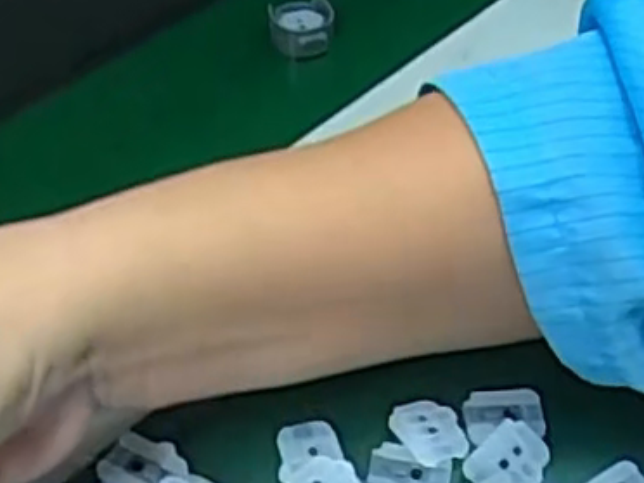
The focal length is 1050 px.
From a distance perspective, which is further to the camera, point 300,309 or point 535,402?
point 535,402

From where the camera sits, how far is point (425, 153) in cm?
26.4

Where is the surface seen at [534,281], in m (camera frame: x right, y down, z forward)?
(0.053, 0.010, 0.261)

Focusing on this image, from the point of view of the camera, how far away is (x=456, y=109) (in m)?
0.268

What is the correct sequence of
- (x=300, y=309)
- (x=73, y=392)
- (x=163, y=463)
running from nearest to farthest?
1. (x=73, y=392)
2. (x=300, y=309)
3. (x=163, y=463)

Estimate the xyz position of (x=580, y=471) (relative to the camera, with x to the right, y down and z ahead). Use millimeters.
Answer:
(69, 61, 278)

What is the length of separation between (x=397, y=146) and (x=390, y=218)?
0.022 metres

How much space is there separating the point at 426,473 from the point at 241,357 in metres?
0.064

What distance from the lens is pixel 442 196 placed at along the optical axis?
25.7cm

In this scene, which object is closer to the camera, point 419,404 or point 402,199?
point 402,199

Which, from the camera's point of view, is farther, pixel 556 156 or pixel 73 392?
pixel 556 156

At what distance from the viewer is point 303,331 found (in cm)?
25.2

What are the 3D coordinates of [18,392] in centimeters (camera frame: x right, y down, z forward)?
(-5.9, 2.9, 20.7)

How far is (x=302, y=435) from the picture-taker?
0.284 meters

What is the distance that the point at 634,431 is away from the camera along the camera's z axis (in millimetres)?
284

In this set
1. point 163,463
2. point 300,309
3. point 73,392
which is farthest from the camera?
point 163,463

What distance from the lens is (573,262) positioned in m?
0.255

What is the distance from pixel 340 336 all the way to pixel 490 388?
0.058 meters

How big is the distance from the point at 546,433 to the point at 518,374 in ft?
0.059

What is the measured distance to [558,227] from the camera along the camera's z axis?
0.255 m

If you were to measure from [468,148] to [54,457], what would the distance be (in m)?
0.122

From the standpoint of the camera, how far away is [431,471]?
0.277m
